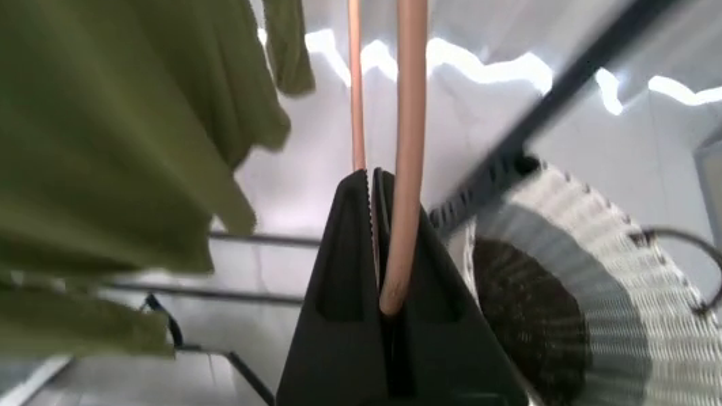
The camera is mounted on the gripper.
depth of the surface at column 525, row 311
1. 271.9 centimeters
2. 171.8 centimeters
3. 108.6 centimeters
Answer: 3.
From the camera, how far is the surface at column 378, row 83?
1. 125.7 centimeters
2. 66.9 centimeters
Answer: 1.
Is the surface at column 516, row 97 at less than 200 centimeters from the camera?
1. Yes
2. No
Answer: 1.
